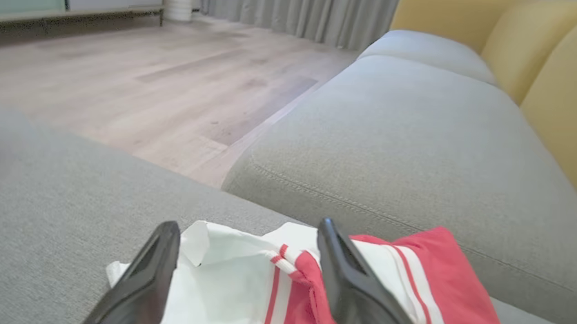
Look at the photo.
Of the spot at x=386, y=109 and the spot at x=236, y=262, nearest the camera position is the spot at x=236, y=262.
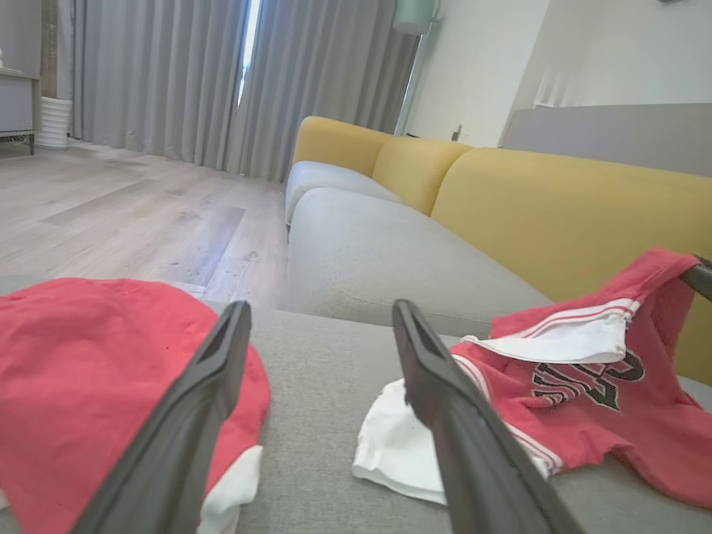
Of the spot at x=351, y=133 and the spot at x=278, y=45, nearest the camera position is the spot at x=351, y=133.
